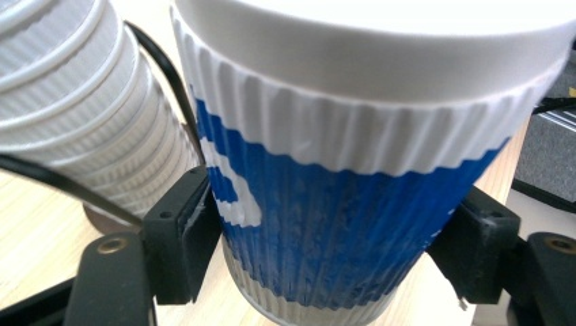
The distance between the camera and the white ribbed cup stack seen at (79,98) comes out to 10.6cm.
